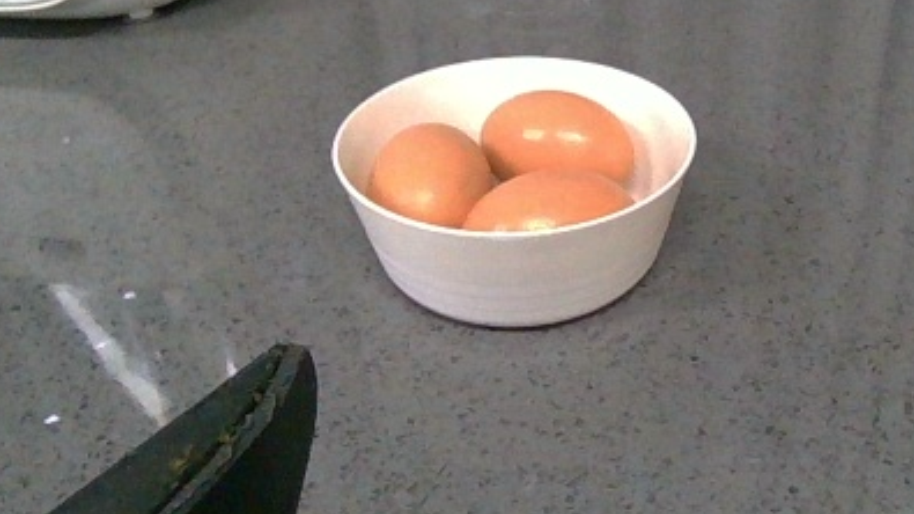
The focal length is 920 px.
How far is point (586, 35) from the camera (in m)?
0.500
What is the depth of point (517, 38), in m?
0.497
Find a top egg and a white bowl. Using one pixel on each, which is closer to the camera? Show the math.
Top egg: at (547, 128), depth ~ 32.4 cm
White bowl: at (496, 278), depth ~ 26.9 cm
Depths: 26.9 < 32.4
Answer: white bowl
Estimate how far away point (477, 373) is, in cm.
27.4
